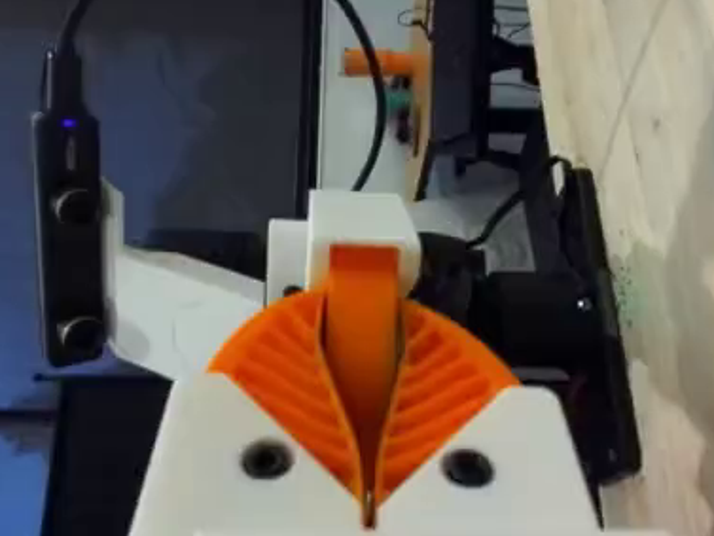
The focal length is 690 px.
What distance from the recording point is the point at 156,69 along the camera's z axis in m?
1.951

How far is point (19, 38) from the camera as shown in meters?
2.008

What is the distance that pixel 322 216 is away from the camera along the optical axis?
229 millimetres

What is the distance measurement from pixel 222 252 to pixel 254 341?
197 mm

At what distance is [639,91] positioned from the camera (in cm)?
37.7

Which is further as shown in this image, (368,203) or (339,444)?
(368,203)

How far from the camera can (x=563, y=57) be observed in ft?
1.629

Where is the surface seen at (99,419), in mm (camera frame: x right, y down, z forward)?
(-574, 338, 1540)

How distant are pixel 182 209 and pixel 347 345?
5.894 ft

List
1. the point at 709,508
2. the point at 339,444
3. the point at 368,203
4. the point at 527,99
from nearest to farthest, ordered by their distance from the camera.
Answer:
the point at 339,444 < the point at 368,203 < the point at 709,508 < the point at 527,99

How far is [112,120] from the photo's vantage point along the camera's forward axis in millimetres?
1916

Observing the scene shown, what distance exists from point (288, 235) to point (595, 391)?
0.774 feet

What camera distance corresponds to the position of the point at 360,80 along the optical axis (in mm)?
1916

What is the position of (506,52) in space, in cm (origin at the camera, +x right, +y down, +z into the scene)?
(17.5, -25.3, 81.1)

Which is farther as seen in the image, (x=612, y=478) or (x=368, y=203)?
(x=612, y=478)

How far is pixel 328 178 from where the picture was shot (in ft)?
6.102

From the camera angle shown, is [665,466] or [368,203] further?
[665,466]

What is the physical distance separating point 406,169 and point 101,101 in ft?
2.925

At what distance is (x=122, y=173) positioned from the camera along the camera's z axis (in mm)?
1888

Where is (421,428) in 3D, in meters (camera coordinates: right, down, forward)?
(0.011, 0.028, 0.123)

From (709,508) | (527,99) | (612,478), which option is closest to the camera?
(709,508)

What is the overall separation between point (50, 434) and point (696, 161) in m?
1.831

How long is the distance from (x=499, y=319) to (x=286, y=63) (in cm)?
171.0
